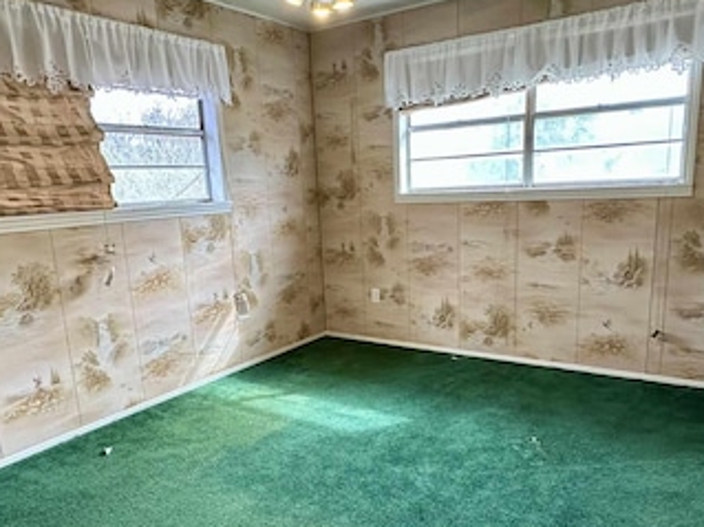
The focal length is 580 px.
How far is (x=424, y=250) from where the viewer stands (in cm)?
419

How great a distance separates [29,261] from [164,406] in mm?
1118

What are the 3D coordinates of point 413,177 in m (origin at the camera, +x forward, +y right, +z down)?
(4.22, 0.43, -0.59)

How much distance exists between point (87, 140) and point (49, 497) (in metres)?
1.76

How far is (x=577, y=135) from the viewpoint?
3.57m

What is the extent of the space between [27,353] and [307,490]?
5.11 ft

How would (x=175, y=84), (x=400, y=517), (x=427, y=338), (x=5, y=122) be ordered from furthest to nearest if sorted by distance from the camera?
(x=427, y=338), (x=175, y=84), (x=5, y=122), (x=400, y=517)

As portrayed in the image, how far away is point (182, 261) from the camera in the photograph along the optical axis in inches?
140

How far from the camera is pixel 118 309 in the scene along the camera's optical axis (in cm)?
320

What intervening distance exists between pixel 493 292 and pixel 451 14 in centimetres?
180

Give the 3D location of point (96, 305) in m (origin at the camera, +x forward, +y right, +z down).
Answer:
(3.09, -1.38, 0.24)

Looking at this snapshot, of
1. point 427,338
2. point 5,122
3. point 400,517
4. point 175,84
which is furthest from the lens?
point 427,338

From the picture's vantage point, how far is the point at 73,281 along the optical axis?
9.78 ft

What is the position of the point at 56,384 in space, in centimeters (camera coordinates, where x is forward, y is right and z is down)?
(290, -152, 64)

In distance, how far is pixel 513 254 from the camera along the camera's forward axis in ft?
12.5

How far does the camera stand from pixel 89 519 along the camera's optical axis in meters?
2.20

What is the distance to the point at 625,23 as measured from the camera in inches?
127

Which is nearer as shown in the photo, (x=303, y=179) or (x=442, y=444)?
(x=442, y=444)

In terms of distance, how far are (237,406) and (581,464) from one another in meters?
1.87

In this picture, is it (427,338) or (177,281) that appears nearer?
(177,281)

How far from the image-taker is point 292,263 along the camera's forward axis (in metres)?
4.43

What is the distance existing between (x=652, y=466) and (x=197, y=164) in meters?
3.02

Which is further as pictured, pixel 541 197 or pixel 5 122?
pixel 541 197
